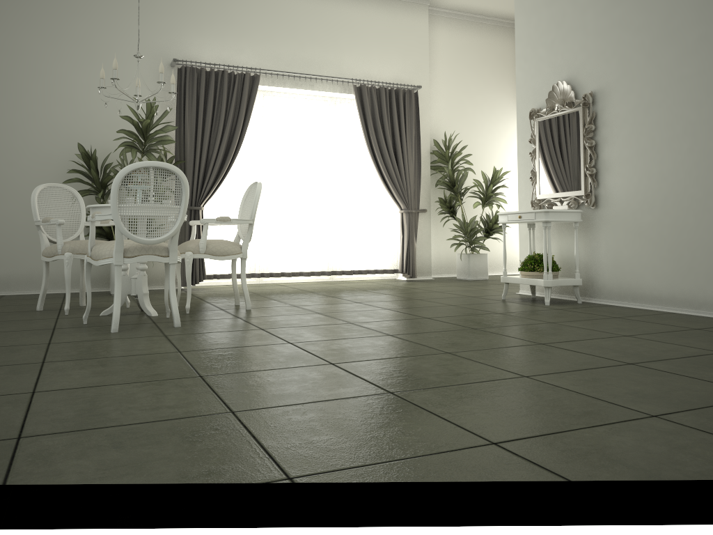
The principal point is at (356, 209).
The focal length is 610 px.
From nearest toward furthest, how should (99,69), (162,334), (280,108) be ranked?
(162,334) → (99,69) → (280,108)

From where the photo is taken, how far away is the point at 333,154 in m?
8.05

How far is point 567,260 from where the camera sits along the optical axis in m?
5.64

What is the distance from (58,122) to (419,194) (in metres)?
4.50

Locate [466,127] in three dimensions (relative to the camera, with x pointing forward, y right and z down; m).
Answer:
(9.32, 1.66, -1.24)

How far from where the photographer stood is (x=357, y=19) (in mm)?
8322

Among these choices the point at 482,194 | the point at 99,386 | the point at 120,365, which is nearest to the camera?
the point at 99,386

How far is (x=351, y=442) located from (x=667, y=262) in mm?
3815

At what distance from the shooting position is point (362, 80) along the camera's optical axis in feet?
26.5

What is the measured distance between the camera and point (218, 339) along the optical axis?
3486mm

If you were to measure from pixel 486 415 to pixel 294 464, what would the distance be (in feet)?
2.32

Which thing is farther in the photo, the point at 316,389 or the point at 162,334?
the point at 162,334

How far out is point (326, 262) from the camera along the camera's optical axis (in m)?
7.93

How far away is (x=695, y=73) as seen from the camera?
449 centimetres

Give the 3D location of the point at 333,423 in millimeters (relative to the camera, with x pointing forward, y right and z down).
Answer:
(1880, -71, 656)

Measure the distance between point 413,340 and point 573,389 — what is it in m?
1.24

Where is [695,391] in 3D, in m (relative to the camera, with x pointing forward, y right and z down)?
(2.25, 1.24, 0.67)

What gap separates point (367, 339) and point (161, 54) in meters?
5.15

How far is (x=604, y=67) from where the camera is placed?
5.27m

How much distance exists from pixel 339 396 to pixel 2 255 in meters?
5.65

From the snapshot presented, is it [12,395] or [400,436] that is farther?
[12,395]

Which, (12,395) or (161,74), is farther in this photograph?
(161,74)

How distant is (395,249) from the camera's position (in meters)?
8.38
